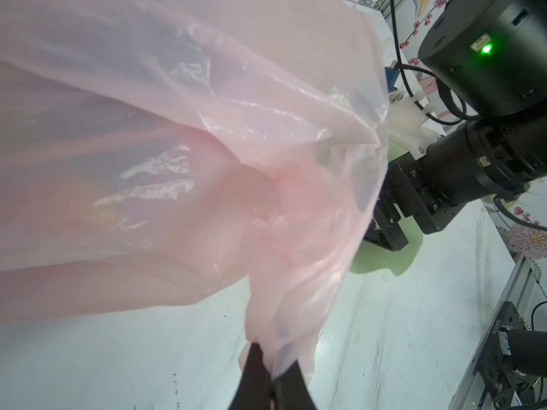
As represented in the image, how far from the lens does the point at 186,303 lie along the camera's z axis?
0.20 meters

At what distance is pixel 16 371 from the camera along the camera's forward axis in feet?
0.48

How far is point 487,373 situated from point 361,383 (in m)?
0.26

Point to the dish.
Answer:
(379, 258)

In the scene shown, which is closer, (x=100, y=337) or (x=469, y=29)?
(x=469, y=29)

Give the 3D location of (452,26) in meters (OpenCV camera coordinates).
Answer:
(0.100, -0.094, 0.127)

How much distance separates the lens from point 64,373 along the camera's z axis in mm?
155

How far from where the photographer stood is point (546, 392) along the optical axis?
1.443 ft

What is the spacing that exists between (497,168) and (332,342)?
214mm

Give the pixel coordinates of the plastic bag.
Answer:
(159,178)

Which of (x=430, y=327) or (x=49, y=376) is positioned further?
(x=430, y=327)

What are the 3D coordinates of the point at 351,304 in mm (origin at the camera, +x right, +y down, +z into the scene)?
(97, 115, 289)

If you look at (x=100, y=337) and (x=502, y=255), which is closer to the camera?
(x=100, y=337)

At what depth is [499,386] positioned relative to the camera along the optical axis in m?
0.36

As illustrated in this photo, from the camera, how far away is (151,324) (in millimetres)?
185

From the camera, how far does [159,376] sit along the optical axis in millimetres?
179

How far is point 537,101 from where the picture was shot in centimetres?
12.7

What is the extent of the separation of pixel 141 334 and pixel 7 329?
0.08 meters

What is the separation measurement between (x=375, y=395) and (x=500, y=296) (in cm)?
40.9
